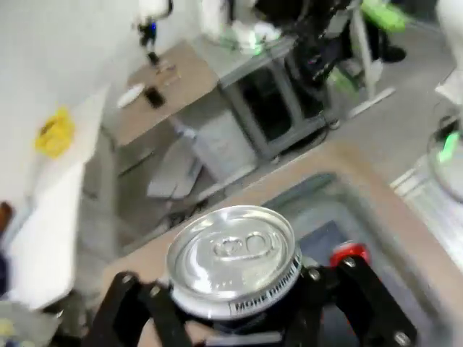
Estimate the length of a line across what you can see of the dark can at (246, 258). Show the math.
True span ~ 5.6 cm
Opposite edges: (170, 284), (295, 242)
Span in the image = sqrt((295 - 170)**2 + (284 - 242)**2) = 132 px
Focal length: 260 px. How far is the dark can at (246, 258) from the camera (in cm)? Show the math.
Depth = focal length * true span / span in the image = 260 * 5.6 / 132 = 11.0 cm
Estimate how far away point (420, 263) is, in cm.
27.6
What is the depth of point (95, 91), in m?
2.333
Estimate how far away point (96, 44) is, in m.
2.067
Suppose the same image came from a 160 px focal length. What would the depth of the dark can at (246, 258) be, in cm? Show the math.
Depth = focal length * true span / span in the image = 160 * 5.6 / 132 = 6.8 cm
